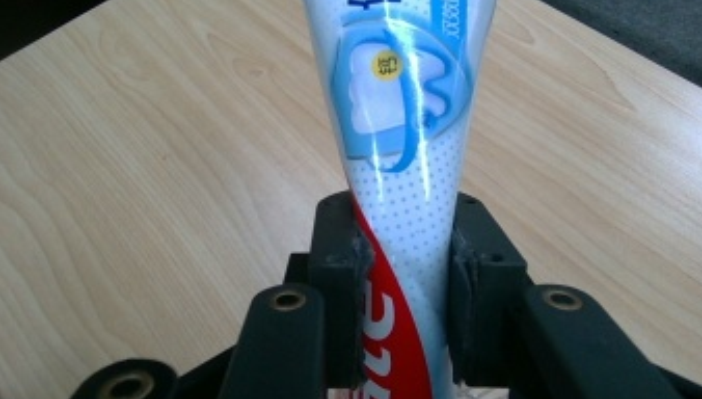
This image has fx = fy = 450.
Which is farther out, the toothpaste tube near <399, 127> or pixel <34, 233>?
Pixel <34, 233> is more distant.

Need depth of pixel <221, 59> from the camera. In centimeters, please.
34.5 centimeters, roughly.

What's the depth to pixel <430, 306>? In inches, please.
It's 3.2 inches away.

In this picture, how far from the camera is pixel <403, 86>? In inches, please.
It's about 3.0 inches away.

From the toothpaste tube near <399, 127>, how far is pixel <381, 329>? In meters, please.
It's about 0.036 meters.

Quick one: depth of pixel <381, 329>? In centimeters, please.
Close to 8.0 centimeters.

